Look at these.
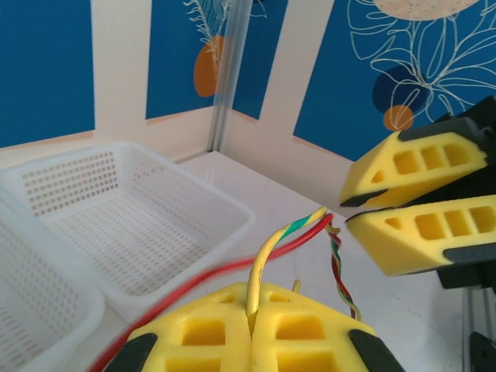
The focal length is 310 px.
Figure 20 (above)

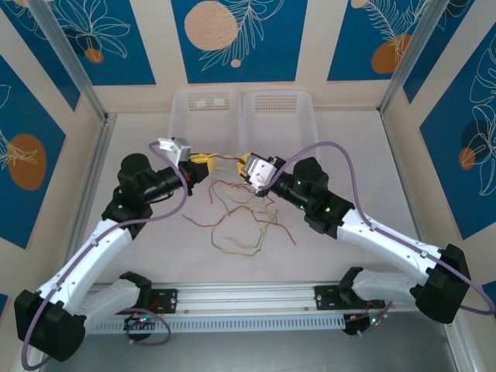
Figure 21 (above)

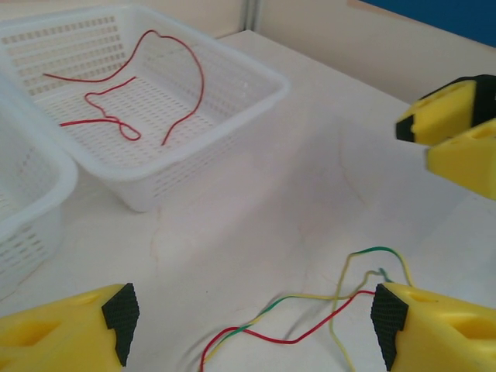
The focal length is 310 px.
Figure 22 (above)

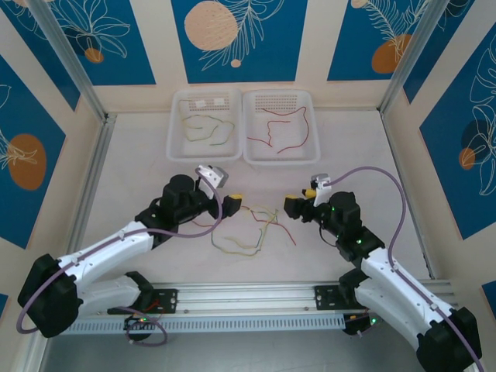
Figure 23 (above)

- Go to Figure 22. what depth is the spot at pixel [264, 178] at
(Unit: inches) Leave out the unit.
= 16.0
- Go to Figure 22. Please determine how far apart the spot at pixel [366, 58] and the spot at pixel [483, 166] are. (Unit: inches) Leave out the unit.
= 22.6
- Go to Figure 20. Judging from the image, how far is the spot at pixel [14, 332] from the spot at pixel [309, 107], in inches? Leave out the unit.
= 27.9
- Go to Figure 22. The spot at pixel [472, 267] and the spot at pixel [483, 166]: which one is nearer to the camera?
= spot at pixel [483, 166]
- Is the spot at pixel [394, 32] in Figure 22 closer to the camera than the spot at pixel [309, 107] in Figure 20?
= yes
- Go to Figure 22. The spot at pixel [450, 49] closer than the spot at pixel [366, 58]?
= yes
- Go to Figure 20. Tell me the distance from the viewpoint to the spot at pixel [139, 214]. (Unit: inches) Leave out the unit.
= 23.3
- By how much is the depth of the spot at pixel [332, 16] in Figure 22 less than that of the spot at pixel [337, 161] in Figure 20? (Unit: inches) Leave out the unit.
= 5.0
